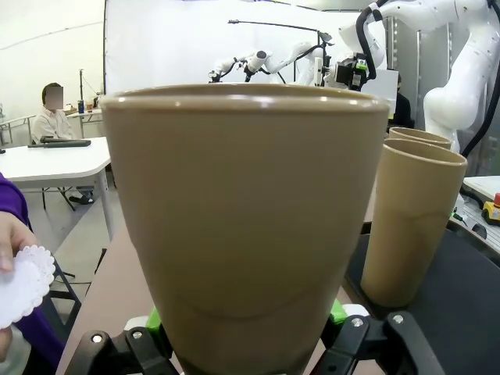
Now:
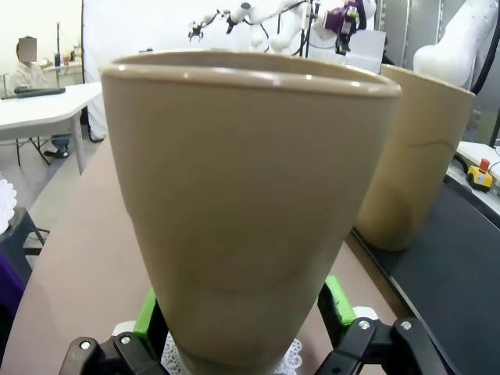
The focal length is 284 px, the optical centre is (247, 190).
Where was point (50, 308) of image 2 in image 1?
hidden
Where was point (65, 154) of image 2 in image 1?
[90, 200]
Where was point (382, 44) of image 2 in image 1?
[396, 83]
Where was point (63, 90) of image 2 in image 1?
[88, 142]
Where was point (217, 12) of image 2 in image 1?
[234, 60]
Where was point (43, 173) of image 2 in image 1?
[68, 217]
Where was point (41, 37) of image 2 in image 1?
[67, 85]
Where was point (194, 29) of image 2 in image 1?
[213, 78]
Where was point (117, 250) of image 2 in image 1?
[148, 311]
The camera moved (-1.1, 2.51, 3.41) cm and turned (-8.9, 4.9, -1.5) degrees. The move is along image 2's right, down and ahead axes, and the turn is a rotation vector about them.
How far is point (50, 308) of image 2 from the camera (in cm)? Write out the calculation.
Match in image 1: hidden, so can't triangulate
Depth ≈ 15.6 cm
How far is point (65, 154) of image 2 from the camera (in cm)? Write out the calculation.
Match in image 1: (90, 200)
Lens distortion: too large to triangulate
Depth ≈ 240.4 cm
